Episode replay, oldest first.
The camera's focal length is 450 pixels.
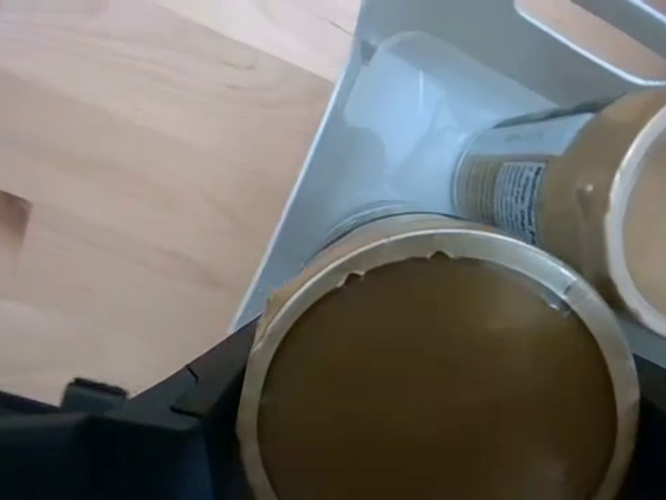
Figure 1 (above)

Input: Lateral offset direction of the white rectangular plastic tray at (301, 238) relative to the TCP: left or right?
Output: left
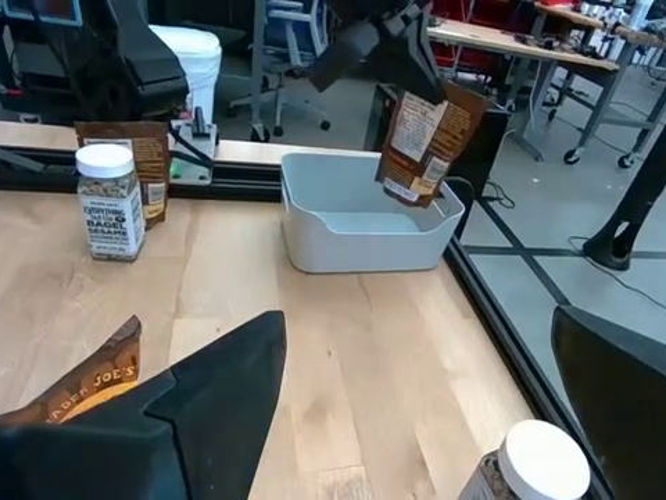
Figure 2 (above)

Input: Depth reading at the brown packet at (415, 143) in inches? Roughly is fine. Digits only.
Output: 17
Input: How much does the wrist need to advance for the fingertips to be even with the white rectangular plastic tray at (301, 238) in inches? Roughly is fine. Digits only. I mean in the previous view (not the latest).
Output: 4
